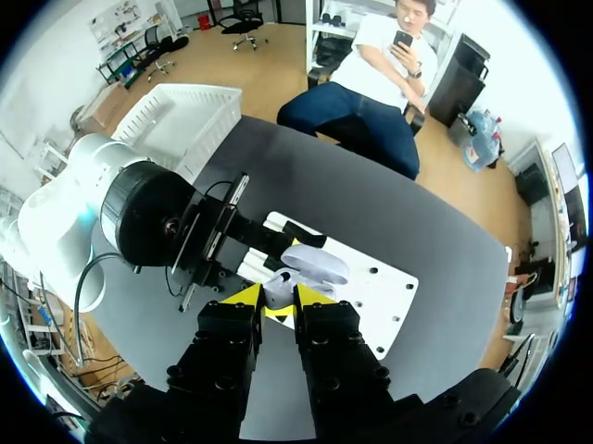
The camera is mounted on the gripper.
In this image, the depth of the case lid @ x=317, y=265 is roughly 4.8 inches.
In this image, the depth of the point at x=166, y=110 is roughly 18.2 inches.
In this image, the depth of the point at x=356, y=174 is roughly 14.2 inches.
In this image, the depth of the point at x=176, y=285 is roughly 12.0 inches.
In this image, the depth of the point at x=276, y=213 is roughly 13.1 inches.
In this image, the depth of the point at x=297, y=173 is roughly 14.4 inches.
